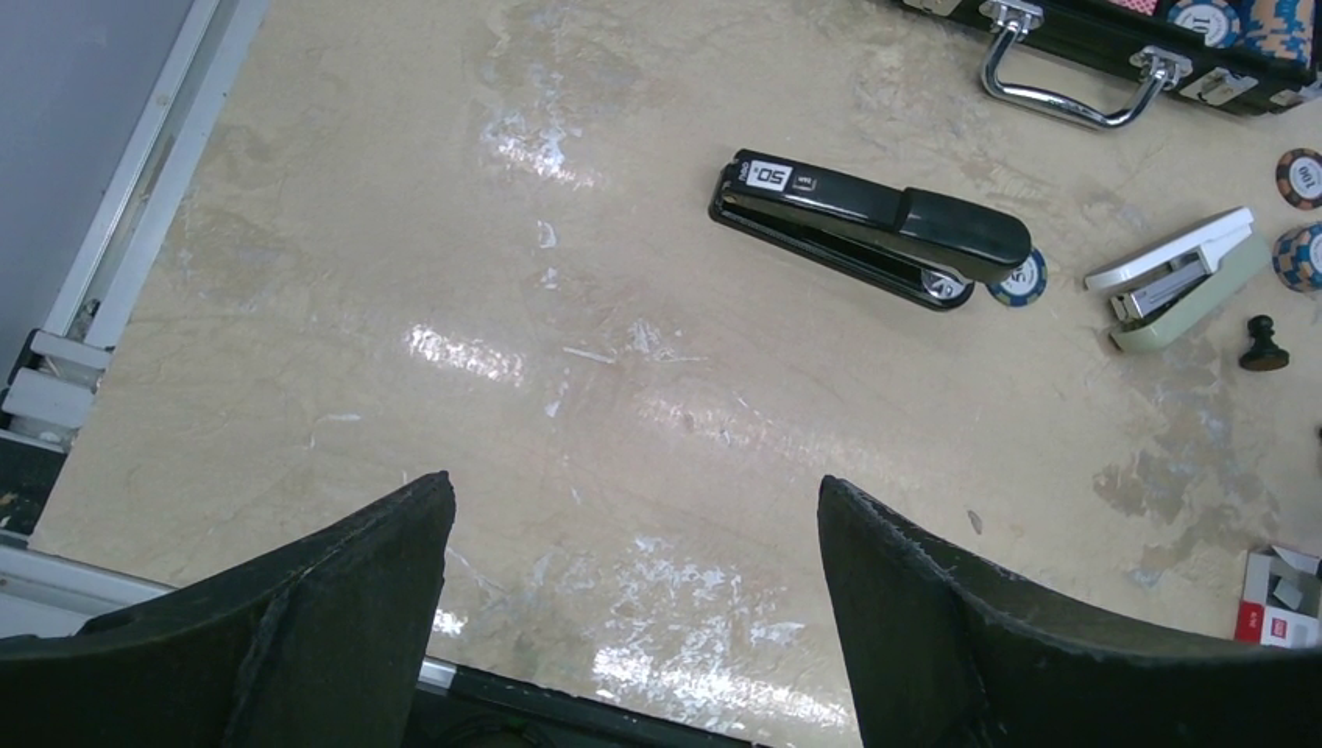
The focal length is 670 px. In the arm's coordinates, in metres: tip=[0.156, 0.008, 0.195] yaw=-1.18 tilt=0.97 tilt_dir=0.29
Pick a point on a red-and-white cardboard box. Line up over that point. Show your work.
Red-and-white cardboard box: at (1282, 585)
Spot straight below the gripper: (595, 471)
Gap right in the picture ≈ 0.388 m
Gap up in the picture ≈ -0.064 m
Picture right, in the arm's axes = (cos(yaw), sin(yaw)) = (cos(-1.18), sin(-1.18)) = (0.381, -0.925)
Picture up, in the arm's axes = (-sin(yaw), cos(yaw)) = (0.925, 0.381)
Move = gap right × picture right + gap up × picture up = 0.388 × (0.381, -0.925) + (-0.064) × (0.925, 0.381) = (0.089, -0.383) m
New position = tip + move = (0.156, 0.008) + (0.089, -0.383) = (0.245, -0.375) m
Length of the move = √(0.089² + (-0.383)²) = 0.393 m
Lined up already (within 0.02 m)? 0.393 ≥ 0.02, so no
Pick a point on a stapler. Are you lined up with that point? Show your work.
Stapler: at (920, 242)
Spot straight below the gripper: (595, 471)
Gap right in the picture ≈ 0.144 m
Gap up in the picture ≈ 0.106 m
Picture right, in the arm's axes = (cos(yaw), sin(yaw)) = (cos(-1.18), sin(-1.18)) = (0.381, -0.925)
Picture up, in the arm's axes = (-sin(yaw), cos(yaw)) = (0.925, 0.381)
Move = gap right × picture right + gap up × picture up = 0.144 × (0.381, -0.925) + 0.106 × (0.925, 0.381) = (0.153, -0.093) m
New position = tip + move = (0.156, 0.008) + (0.153, -0.093) = (0.309, -0.085) m
Length of the move = √(0.153² + (-0.093)²) = 0.179 m
Lined up (within 0.02 m)? 0.179 ≥ 0.02, so no
